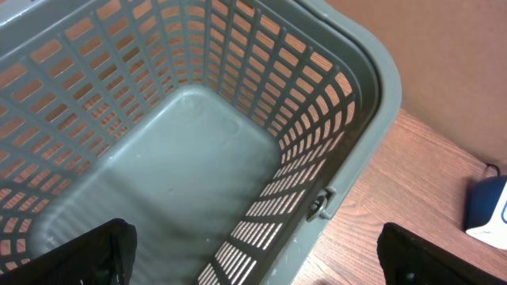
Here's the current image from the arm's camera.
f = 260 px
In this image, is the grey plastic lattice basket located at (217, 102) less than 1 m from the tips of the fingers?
yes

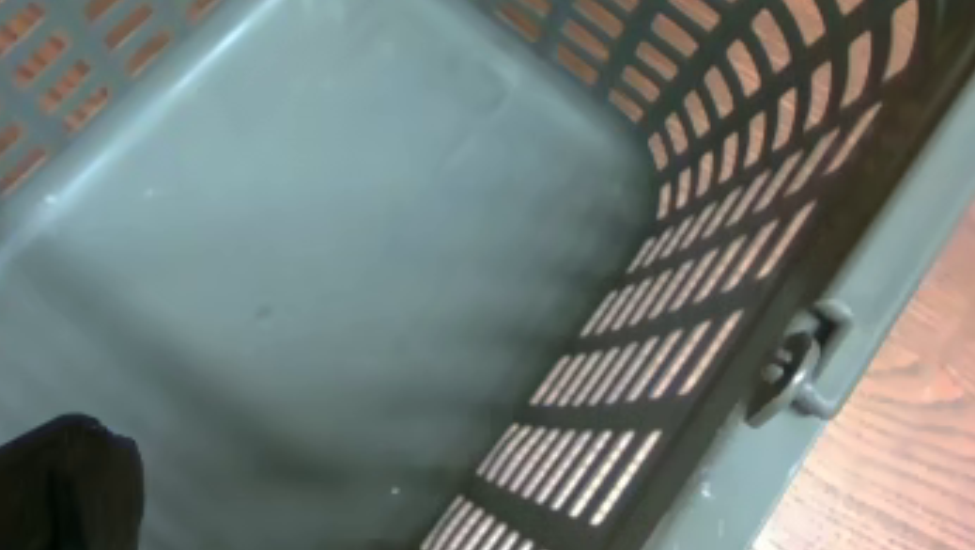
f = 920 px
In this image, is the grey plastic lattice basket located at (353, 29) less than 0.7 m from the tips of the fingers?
yes

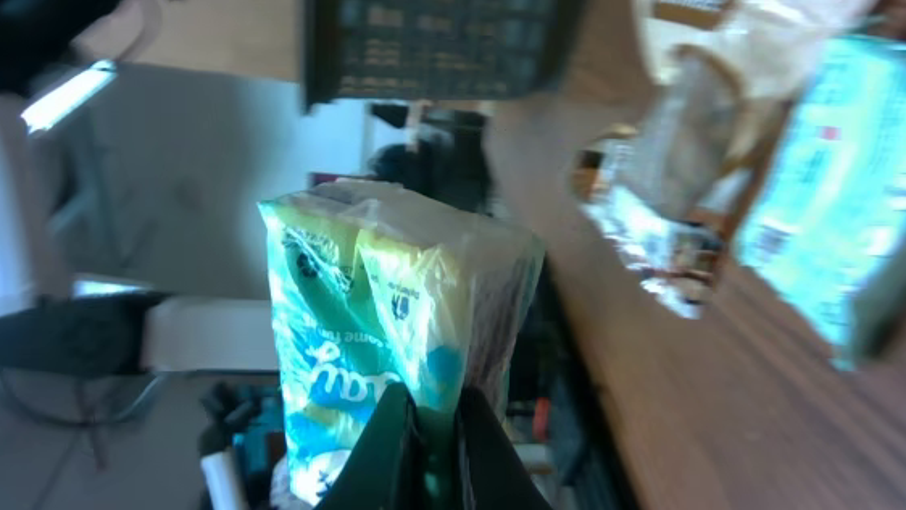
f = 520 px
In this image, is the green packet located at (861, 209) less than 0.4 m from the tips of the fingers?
yes

